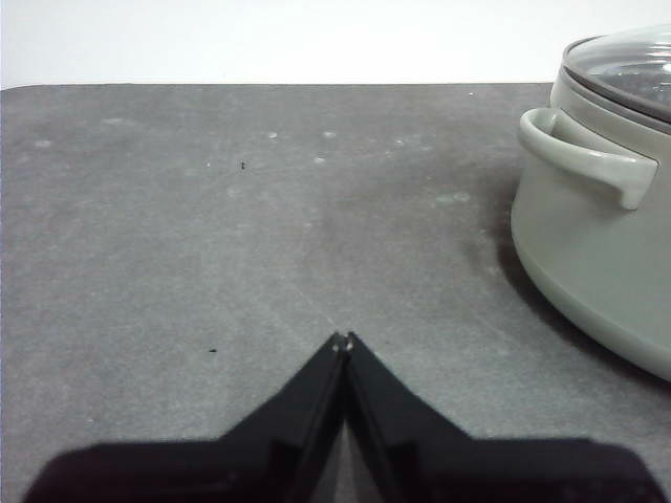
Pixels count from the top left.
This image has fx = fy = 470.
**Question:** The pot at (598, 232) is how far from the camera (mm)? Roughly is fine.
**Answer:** Approximately 250 mm

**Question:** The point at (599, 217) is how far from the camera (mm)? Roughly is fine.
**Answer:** Approximately 246 mm

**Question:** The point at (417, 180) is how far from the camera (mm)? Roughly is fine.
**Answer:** Approximately 456 mm

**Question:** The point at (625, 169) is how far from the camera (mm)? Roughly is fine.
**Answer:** Approximately 216 mm

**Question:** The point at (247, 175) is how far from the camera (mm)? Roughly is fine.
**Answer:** Approximately 455 mm

